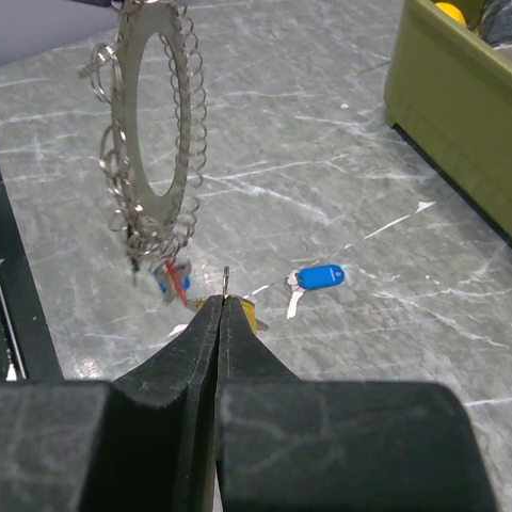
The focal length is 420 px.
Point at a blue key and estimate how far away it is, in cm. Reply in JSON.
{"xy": [316, 277], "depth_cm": 42.5}
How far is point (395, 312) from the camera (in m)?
0.408
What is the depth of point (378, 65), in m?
0.592
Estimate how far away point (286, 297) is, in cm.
42.0
